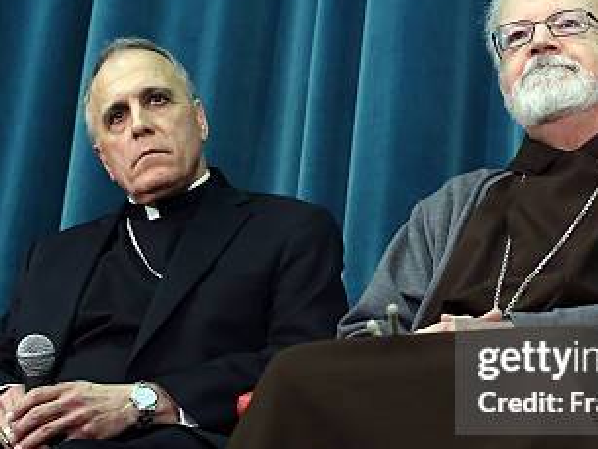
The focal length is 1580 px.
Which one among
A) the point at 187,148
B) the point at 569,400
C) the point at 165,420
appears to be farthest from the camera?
the point at 187,148

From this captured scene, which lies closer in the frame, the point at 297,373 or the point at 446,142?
the point at 297,373

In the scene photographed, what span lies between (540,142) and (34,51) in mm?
1426

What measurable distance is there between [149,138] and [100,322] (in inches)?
15.6

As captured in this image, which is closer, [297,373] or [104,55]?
[297,373]

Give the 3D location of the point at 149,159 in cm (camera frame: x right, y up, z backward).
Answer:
(-28, 12, -303)

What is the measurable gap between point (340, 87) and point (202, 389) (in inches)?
41.3

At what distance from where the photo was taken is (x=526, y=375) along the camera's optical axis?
1.93 metres

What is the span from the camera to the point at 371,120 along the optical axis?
127 inches

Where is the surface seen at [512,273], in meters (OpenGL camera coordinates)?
(0.34, -0.08, -2.54)

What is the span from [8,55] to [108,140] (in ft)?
2.60

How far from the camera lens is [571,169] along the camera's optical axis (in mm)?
2676

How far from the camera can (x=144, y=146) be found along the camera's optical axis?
9.97 ft

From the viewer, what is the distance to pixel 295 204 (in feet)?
9.61

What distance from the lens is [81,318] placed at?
9.39ft

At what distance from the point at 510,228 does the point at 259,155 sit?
3.38ft

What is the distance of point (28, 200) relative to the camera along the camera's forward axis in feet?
11.9

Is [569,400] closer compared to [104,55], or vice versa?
[569,400]

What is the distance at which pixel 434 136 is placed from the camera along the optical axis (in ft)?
10.7

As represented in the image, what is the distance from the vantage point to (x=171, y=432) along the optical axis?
2.44 meters

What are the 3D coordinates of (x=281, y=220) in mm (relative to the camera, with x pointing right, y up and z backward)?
(-32, 7, -2876)

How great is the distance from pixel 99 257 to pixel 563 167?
0.89 metres

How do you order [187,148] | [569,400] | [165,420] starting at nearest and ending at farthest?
[569,400], [165,420], [187,148]
